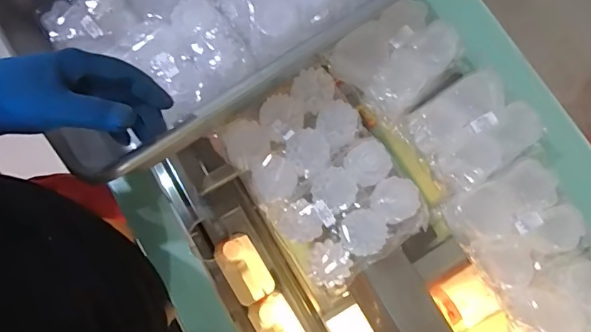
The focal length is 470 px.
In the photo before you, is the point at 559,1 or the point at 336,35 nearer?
the point at 336,35

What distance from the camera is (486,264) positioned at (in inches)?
22.28

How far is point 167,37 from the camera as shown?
56.5 centimetres

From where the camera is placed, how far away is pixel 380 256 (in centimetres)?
59.1

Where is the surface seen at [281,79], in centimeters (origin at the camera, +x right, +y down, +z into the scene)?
(-1.9, -11.3, 61.7)

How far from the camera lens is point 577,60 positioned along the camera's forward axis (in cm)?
110.4

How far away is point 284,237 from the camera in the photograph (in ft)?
1.92

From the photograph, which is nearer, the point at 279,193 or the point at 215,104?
the point at 215,104

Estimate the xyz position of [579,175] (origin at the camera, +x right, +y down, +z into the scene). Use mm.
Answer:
(427, 15, 713)

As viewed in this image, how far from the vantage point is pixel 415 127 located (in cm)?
60.5

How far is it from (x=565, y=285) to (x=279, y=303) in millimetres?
463

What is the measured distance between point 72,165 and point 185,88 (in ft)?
0.52

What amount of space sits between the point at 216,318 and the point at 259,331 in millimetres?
214

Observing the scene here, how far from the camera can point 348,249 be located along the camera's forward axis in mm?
586

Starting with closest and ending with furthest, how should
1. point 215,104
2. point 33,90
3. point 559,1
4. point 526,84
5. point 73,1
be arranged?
point 33,90
point 215,104
point 73,1
point 526,84
point 559,1

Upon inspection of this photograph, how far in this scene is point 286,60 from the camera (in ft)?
1.73

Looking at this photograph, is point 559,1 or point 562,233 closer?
point 562,233

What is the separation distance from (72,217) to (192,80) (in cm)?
20.8

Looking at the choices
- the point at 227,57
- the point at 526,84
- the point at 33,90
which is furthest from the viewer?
the point at 526,84

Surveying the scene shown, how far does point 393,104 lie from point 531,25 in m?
0.78

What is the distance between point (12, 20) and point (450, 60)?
58.7cm

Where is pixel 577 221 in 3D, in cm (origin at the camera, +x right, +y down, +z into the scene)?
(33.3, 6.6, 56.1)

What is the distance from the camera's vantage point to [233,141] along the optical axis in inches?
23.67
